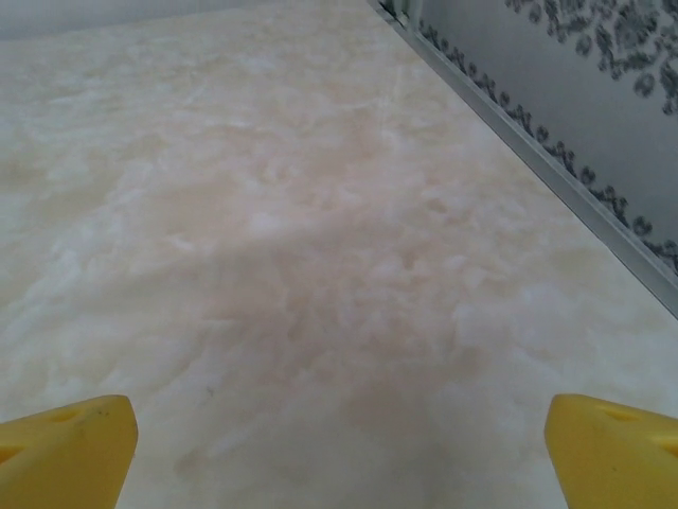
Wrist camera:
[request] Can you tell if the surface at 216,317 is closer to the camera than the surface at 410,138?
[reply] yes
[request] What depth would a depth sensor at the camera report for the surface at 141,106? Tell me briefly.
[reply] The camera is 336mm from the surface at 141,106.
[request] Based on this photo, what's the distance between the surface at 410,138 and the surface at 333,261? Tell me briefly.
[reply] It comes to 128mm.
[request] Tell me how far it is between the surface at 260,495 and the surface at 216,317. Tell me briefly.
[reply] Estimated: 88mm.
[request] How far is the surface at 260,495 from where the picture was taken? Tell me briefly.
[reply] 166mm.
